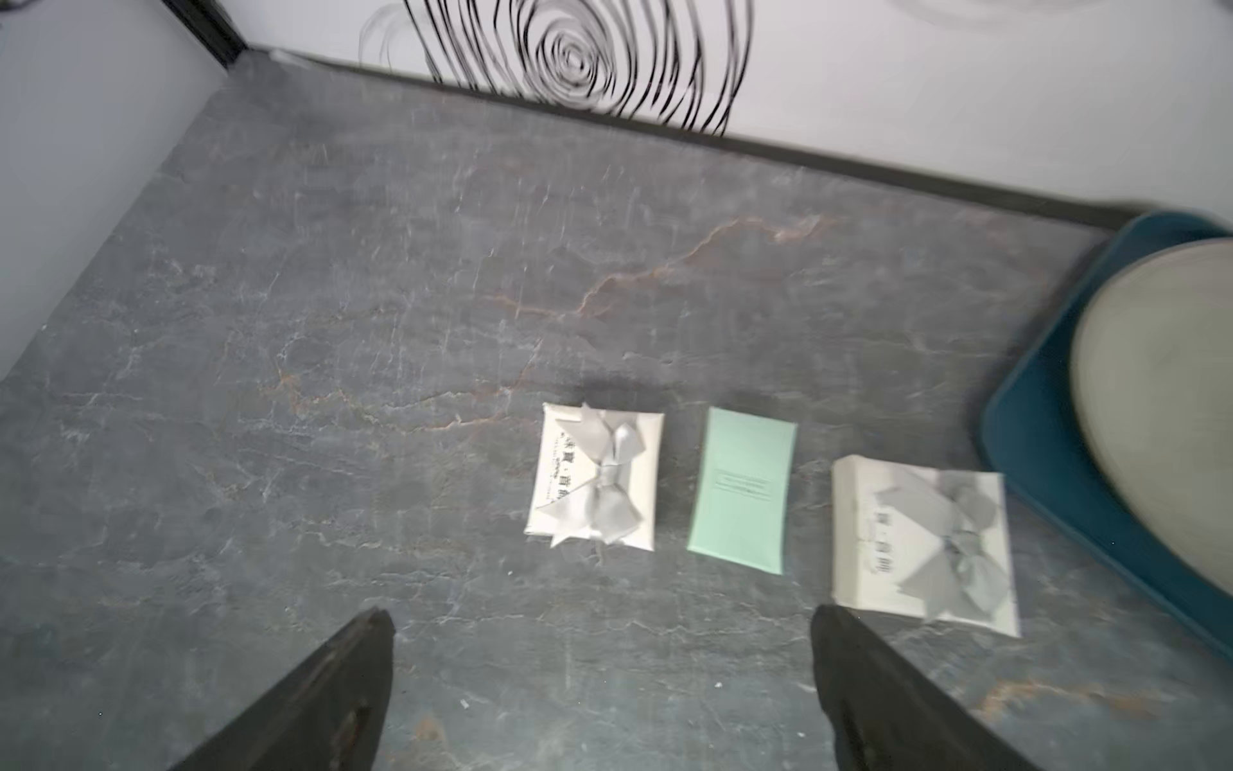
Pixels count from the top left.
In camera coordinates, the mint box at (740,490) has a depth of 24.6 cm.
The physical width of the mint box at (740,490) comes out to 4.9 cm.
